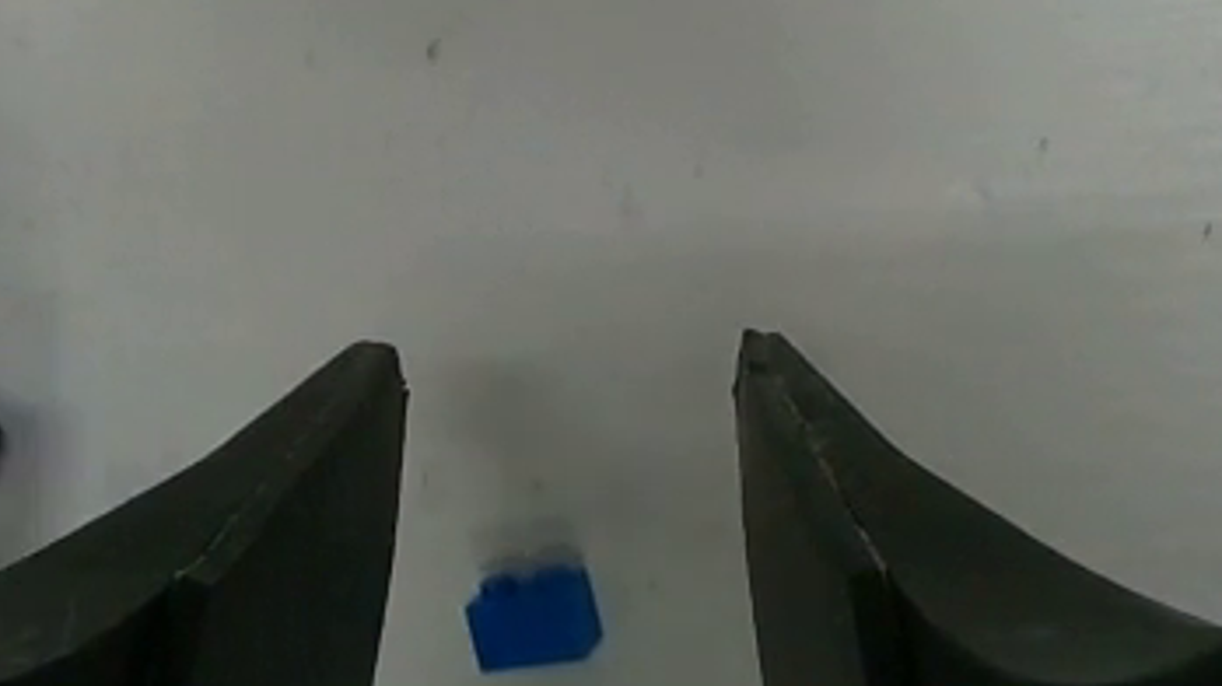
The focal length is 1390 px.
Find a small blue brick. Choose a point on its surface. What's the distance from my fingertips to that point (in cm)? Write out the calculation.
Where the fingertips would meet: at (567, 367), depth: about 14.9 cm
Small blue brick: at (533, 617), depth: about 18.3 cm
Ahead = object depth - fingertip depth = 18.3 - 14.9 = 3.4 cm
Right of the fingertips: about -0.6 cm
Down from the fingertips: about 3.8 cm
Straight-line distance = sqrt(ahead^2 + right^2 + down^2) = sqrt(3.4^2 + (-0.6)^2 + 3.8^2) = 5.1 cm
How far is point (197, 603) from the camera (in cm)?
8.0
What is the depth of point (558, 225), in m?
0.18
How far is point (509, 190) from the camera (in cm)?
18.4
